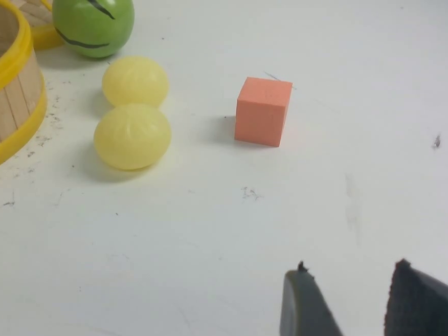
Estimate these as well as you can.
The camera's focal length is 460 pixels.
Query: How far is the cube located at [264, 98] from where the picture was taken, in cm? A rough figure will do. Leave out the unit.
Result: 34
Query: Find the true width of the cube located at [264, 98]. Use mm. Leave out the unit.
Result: 36
